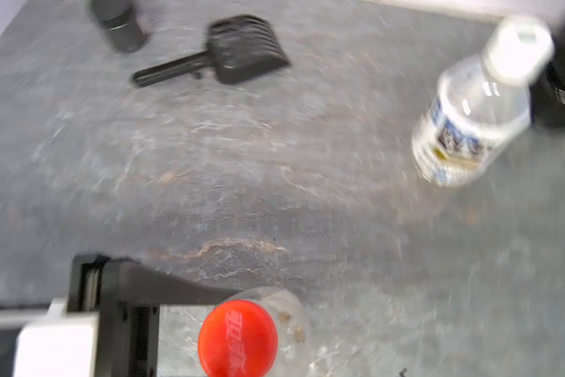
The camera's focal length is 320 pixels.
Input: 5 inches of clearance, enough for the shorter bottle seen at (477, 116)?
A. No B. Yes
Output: B.
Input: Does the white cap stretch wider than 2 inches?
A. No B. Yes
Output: A.
